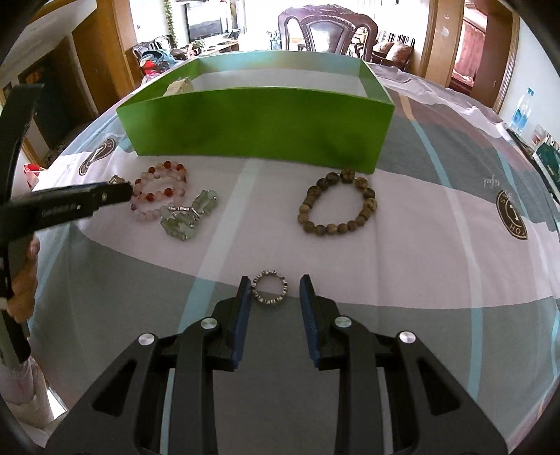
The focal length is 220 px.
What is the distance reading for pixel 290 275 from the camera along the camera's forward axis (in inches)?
5.32

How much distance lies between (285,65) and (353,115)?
219 mm

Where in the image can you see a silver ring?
(270,287)

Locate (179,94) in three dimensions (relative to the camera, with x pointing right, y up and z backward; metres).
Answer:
(-0.085, 0.116, -0.147)

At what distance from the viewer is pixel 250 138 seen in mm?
180

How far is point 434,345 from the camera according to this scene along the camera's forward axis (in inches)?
3.88

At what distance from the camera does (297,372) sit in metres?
0.101

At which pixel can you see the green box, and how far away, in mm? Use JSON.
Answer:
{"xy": [259, 122], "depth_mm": 164}

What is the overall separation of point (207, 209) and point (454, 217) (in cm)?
22.6

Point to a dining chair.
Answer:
[327,27]

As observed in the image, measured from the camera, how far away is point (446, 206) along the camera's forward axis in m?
0.163

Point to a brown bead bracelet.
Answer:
(337, 205)

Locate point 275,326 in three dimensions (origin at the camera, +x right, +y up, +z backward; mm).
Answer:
(-1, -58, -117)

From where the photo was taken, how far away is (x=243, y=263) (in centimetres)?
14.1

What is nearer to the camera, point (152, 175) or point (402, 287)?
point (402, 287)

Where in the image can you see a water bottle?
(522, 108)

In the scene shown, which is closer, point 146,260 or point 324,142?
point 146,260

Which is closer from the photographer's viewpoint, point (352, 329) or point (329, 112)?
point (352, 329)

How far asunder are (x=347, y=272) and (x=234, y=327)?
87 millimetres

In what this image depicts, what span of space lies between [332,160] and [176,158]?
16.4cm

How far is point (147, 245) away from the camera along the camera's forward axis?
15.0 centimetres

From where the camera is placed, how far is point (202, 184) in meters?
0.185
